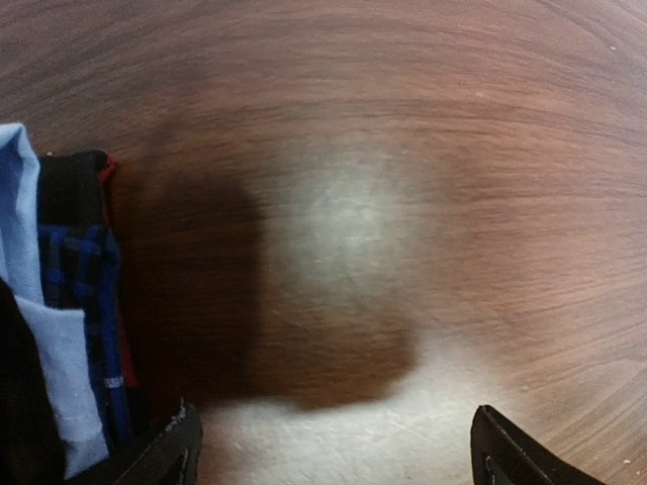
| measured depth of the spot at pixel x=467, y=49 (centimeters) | 11.2 |
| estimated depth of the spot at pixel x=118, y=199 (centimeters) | 9.7 |
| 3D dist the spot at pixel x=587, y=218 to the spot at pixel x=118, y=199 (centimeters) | 19.0 |
